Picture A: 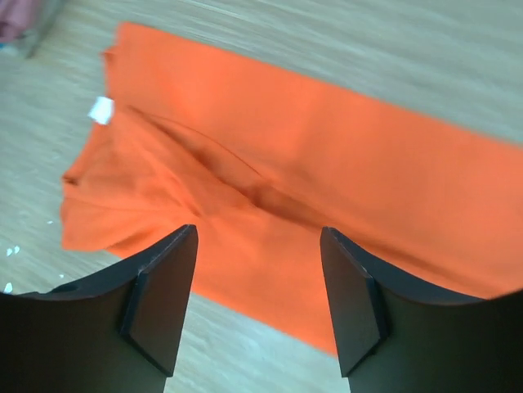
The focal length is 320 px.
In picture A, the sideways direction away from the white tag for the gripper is right.
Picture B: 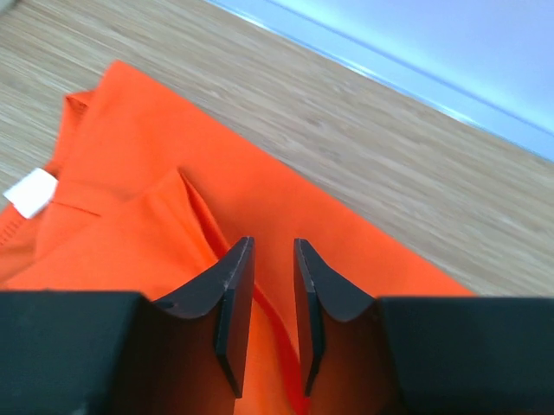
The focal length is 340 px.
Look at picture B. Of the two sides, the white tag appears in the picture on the left.
